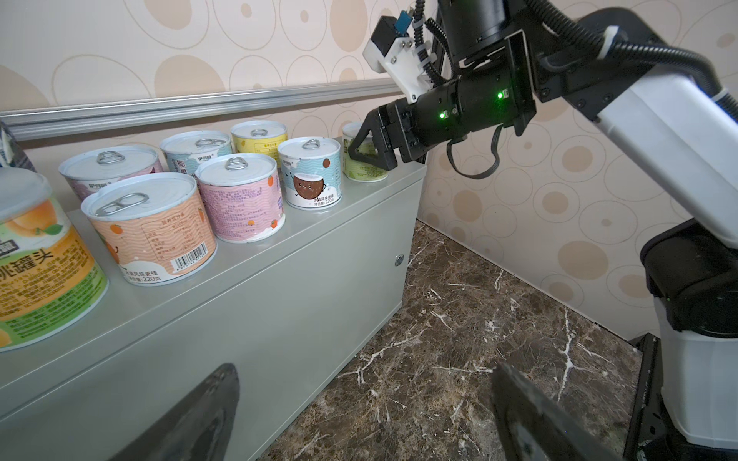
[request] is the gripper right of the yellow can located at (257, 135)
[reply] yes
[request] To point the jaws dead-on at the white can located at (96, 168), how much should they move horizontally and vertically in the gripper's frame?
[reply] It's 25.1 cm left and 2.7 cm up in the gripper's frame.
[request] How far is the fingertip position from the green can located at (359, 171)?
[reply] That's about 31.3 cm.
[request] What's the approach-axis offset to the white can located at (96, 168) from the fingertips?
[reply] Close to 18.3 cm.
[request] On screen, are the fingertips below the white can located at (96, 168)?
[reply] Yes.
